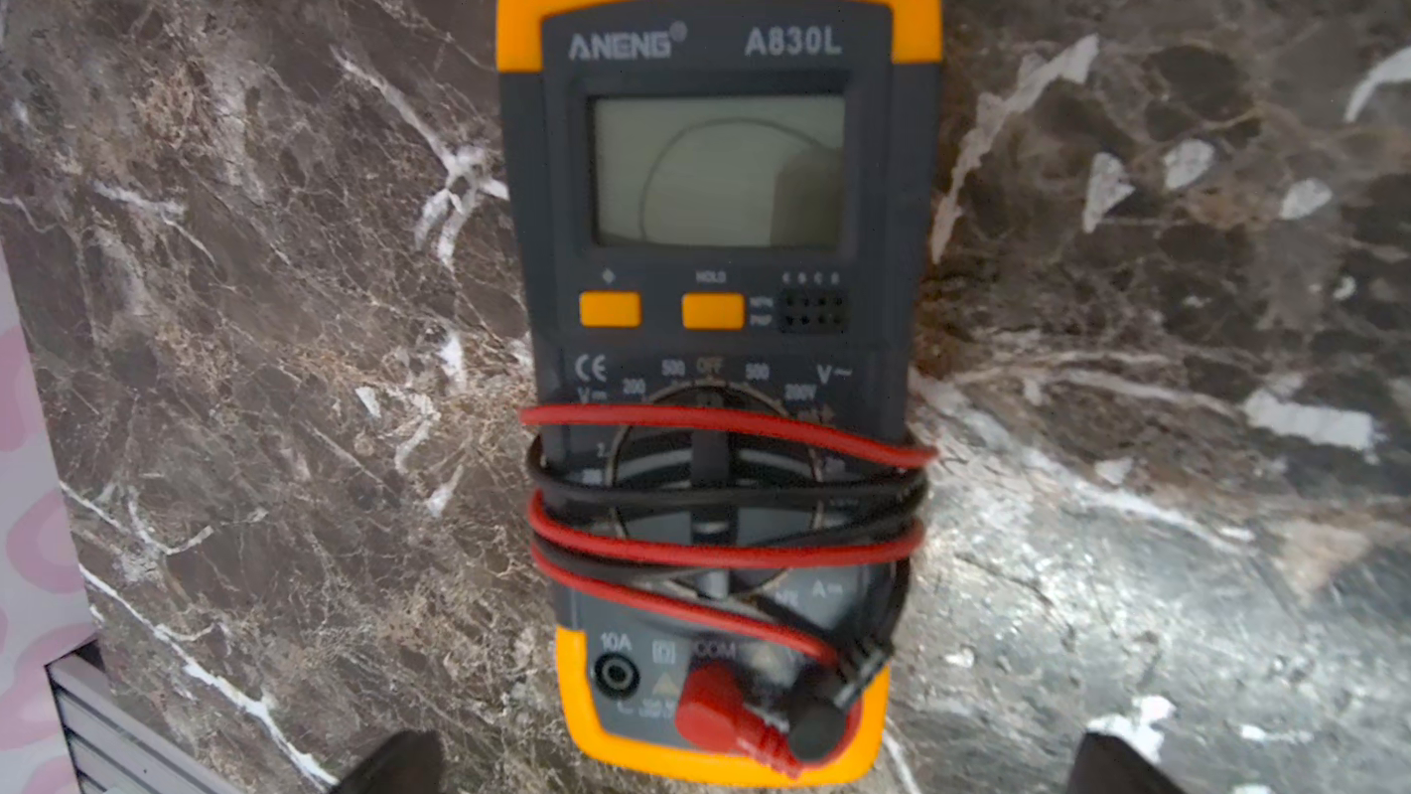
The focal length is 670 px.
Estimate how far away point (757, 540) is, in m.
0.108
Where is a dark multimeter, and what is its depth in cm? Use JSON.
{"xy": [716, 56], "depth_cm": 9.8}
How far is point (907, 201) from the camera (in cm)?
10.0
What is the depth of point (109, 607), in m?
0.314
